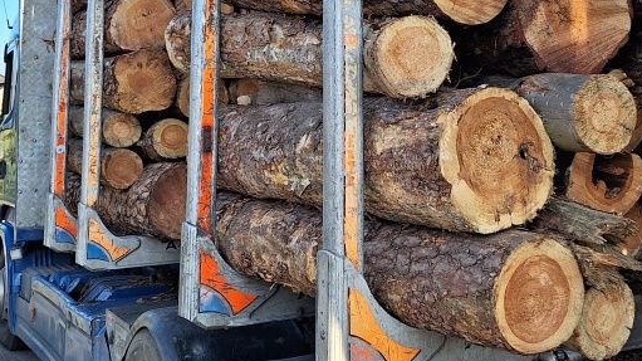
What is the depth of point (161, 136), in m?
5.367
